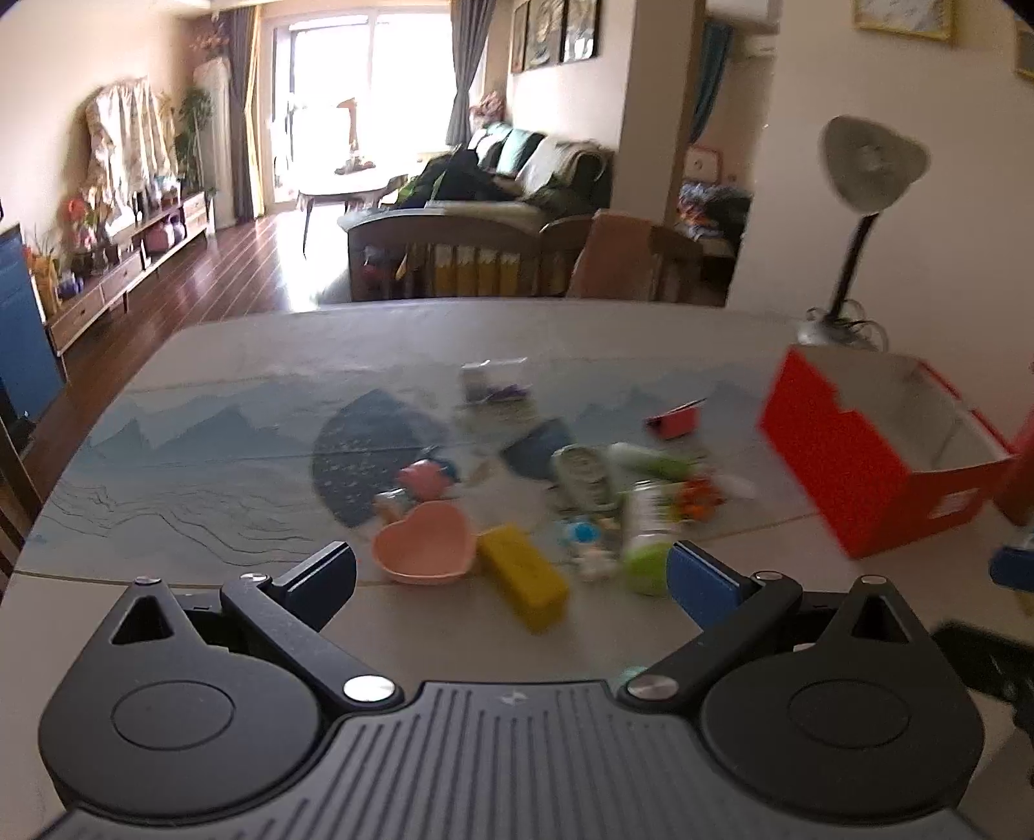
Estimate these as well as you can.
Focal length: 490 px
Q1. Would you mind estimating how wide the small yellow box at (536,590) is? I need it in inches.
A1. Just about 1.3 inches.

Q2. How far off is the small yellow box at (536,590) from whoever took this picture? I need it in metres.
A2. It's 0.292 metres away.

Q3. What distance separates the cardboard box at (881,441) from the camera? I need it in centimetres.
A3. Approximately 32.2 centimetres.

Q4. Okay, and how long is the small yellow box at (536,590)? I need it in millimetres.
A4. That's around 75 millimetres.

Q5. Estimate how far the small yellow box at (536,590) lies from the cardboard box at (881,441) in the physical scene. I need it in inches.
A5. It comes to 12.2 inches.

